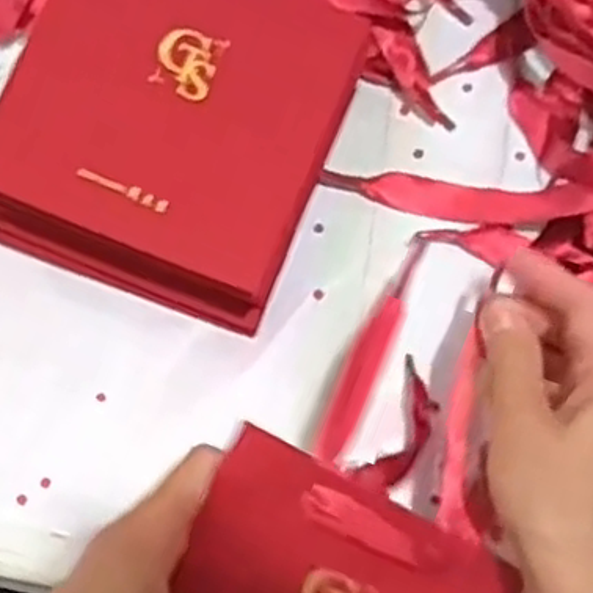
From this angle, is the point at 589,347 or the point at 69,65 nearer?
the point at 589,347

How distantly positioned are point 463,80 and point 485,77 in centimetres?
1.1

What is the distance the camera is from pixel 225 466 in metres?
0.369

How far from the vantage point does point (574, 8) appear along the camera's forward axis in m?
0.466

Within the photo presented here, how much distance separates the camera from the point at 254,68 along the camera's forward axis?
0.435 m

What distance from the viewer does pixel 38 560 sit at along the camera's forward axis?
425mm

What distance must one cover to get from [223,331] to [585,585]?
0.206 m

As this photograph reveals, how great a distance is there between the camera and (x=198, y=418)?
1.470 feet

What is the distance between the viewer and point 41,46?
1.421ft

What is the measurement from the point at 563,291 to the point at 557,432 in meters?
0.067

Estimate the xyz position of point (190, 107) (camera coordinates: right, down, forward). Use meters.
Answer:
(-0.048, -0.084, 0.433)

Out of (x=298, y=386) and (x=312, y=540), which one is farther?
(x=298, y=386)

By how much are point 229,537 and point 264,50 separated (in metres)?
0.216

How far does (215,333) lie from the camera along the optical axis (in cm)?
46.3

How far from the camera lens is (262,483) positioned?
14.51 inches

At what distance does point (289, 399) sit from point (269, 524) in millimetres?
94

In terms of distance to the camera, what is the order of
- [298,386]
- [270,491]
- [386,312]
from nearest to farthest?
1. [270,491]
2. [386,312]
3. [298,386]

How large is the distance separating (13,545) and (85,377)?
0.087 meters

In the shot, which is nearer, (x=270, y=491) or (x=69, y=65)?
(x=270, y=491)

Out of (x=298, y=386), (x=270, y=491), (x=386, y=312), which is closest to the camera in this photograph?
(x=270, y=491)

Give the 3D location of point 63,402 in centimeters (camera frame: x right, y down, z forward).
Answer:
(-11.3, 5.1, 45.1)

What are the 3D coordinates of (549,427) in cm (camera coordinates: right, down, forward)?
(9.5, 5.0, 36.1)

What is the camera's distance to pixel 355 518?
37.7 centimetres
